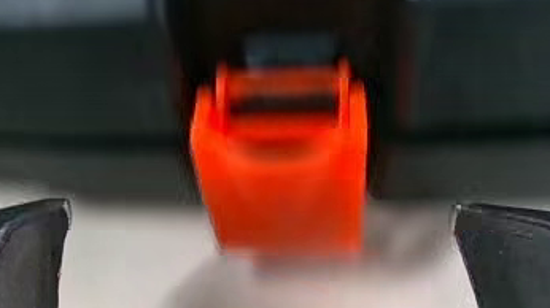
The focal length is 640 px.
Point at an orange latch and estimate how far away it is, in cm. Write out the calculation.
Position in the image: (278, 159)
Opposite edges: (193, 159), (366, 159)
Span in the image = 366 − 193 = 173 px
Real span ≈ 2.6 cm
Depth = focal length × real span / span in the image = 640 × 2.6 / 173 = 9.6 cm
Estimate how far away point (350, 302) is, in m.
0.122
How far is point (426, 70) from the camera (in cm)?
9.6
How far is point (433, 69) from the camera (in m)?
0.096
